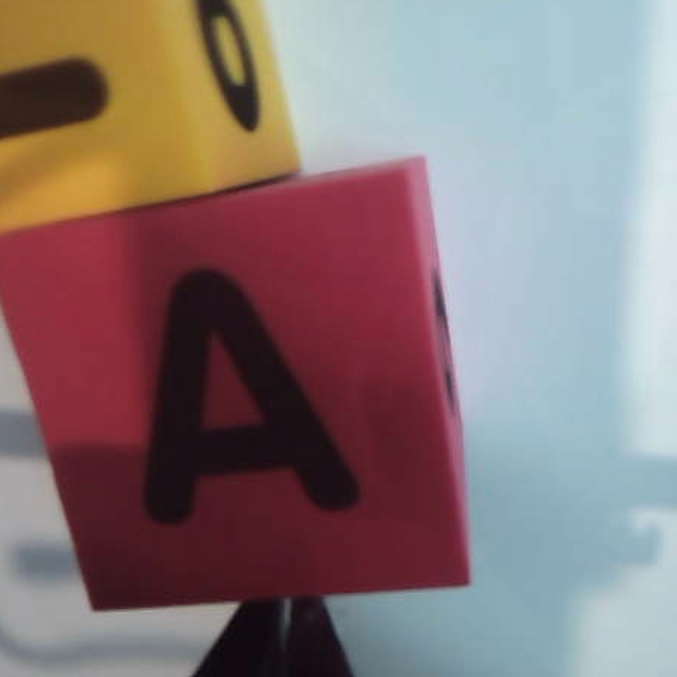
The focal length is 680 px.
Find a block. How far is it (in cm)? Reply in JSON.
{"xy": [235, 354], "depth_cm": 8.0}
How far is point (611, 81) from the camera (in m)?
0.114
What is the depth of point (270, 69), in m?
0.113
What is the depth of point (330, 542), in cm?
8.5
